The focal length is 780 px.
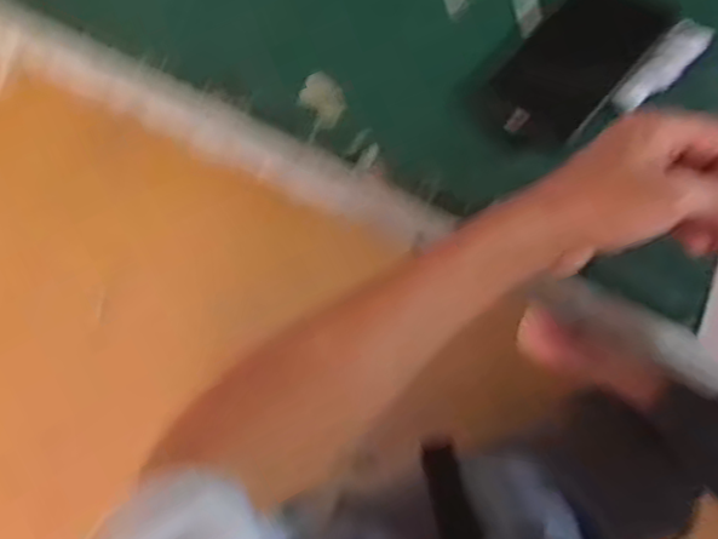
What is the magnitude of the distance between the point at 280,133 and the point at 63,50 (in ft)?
0.592

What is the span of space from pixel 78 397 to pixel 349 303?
33.38 inches

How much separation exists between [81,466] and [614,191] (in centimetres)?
92.6

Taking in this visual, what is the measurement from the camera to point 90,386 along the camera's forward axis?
3.755 ft

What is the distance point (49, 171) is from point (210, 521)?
93.4 centimetres

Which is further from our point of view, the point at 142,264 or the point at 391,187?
the point at 142,264

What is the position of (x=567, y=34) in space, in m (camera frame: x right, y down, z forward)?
(0.152, -0.177, 0.610)

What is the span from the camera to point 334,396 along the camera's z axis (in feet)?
1.395

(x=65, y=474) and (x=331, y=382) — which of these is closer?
(x=331, y=382)

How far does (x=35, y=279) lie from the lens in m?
1.138

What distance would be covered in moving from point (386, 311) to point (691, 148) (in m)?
0.189

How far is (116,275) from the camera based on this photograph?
1.154m

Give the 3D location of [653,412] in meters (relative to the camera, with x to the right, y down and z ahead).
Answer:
(0.240, 0.117, 0.720)

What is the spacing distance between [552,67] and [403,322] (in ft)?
0.940

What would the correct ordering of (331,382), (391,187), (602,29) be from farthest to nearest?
(602,29) > (391,187) > (331,382)

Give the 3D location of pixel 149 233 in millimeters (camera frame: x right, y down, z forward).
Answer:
(-319, -55, 1153)

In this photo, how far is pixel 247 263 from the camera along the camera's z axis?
3.812 feet

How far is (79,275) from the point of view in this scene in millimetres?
1147

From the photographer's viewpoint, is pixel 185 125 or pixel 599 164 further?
pixel 185 125

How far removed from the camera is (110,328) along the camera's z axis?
3.800ft

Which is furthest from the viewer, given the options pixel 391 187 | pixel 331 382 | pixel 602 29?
pixel 602 29

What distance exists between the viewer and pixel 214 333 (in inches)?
46.41

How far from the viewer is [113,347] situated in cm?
115.8
